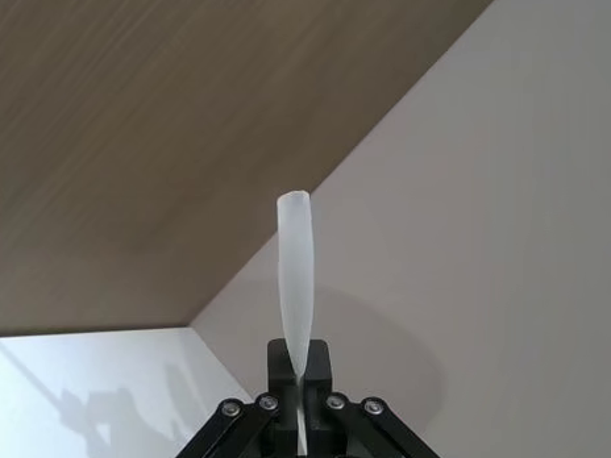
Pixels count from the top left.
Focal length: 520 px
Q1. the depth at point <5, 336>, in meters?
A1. Around 0.463 meters.

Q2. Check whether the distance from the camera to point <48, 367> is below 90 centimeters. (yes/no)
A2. Yes

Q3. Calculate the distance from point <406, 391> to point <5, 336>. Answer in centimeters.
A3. That's roughly 48.8 centimeters.

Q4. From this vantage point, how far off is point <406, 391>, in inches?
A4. About 27.3 inches.

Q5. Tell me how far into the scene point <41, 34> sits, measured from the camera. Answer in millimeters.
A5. It's roughly 280 millimeters from the lens.

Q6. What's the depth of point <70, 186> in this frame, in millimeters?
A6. 384 millimeters, roughly.

